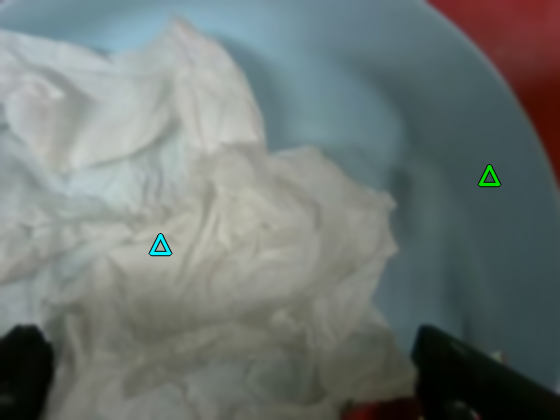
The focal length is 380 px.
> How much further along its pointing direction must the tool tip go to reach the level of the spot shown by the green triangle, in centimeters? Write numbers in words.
four centimetres
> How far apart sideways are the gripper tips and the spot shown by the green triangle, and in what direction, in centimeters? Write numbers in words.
right eight centimetres
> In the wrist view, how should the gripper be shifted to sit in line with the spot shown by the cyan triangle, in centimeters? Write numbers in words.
left two centimetres; up two centimetres
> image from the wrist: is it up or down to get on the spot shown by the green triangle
up
